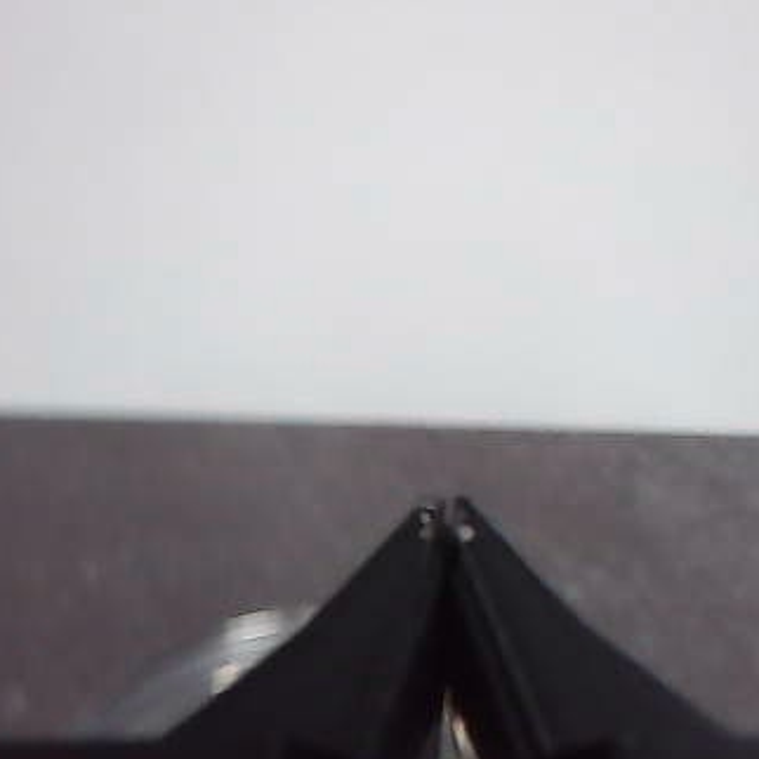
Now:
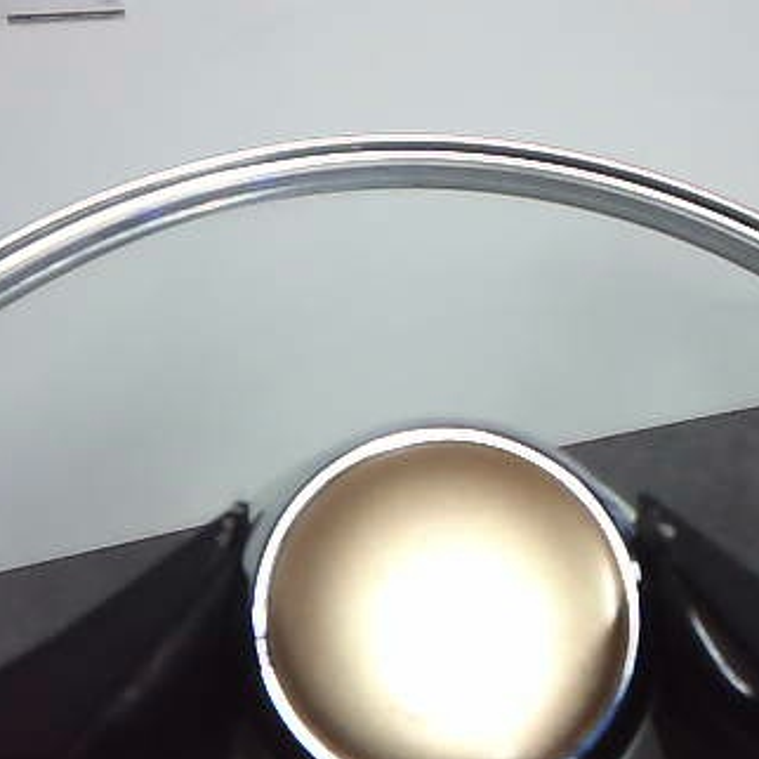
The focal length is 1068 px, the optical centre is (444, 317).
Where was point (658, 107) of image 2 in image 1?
[618, 72]
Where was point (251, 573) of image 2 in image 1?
moved
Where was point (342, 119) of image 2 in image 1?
out of view
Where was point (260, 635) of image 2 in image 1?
moved
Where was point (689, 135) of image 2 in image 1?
[641, 114]
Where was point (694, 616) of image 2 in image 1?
on the gripper
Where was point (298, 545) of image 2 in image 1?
moved
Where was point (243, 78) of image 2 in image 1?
out of view
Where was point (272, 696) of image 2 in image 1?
moved
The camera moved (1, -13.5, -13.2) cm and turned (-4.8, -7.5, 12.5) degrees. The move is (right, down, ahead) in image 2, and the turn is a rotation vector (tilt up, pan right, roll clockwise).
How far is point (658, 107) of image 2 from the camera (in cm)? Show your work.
In image 1: (618, 72)
Lens distortion: small
Without the rotation = (618, 72) rotated by (4.8, 7.5, -12.5) degrees = (700, -82)
Shift in y = -82 - 107 = -189 px
Pixels from centre = -82 - 317 = -399 px
Depth = (focal length × move down - pixels from centre × move ahead) / shift = (1068 × (-13.5) - (-399) × (-13.2)) / (-189) = (-14418 - 5266.8) / (-189) = -19684.8 / (-189) = 104.2 cm
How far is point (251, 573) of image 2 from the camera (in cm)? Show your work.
In image 1: it moved, so can't triangulate
Depth by eye ≈ 11.2 cm
